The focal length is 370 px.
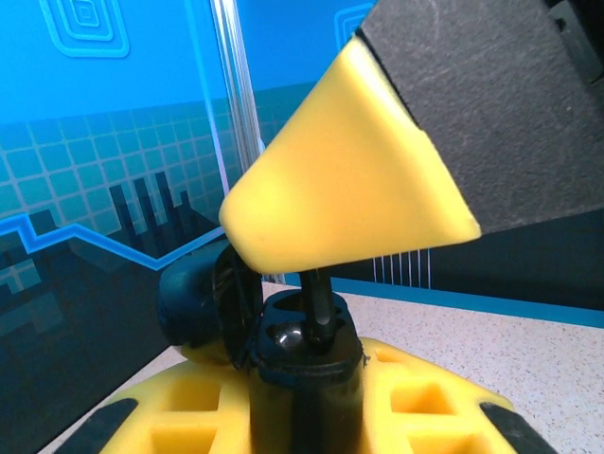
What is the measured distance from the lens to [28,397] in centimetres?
46.5

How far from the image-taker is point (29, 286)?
46.3 cm

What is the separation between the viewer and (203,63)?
695 mm

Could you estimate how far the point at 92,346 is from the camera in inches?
21.02

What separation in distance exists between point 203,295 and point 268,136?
29.51 inches

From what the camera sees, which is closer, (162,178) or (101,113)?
(101,113)

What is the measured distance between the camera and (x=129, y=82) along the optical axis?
0.569m

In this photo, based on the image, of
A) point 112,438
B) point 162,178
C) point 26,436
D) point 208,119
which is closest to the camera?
point 112,438

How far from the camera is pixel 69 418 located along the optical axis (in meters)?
0.509

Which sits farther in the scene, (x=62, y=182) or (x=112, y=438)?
(x=62, y=182)

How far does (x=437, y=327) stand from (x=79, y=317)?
1.774 ft

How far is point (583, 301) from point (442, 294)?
218 millimetres

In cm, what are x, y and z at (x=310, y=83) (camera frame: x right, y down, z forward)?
(1.7, -27.0, 69.3)

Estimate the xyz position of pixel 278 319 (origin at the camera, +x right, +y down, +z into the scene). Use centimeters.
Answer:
(-0.4, 1.7, 6.6)

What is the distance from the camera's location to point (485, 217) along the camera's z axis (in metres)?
0.052

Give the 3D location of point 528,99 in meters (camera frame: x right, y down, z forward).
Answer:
(0.030, -0.017, 0.047)

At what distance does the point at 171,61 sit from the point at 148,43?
0.050m

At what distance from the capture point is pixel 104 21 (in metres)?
0.531

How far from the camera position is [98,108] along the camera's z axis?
1.742 feet

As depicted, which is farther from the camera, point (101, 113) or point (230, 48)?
point (230, 48)

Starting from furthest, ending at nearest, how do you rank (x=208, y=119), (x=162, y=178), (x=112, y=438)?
(x=208, y=119) → (x=162, y=178) → (x=112, y=438)

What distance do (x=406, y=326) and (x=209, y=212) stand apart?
421 mm

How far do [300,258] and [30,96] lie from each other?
54.7 cm
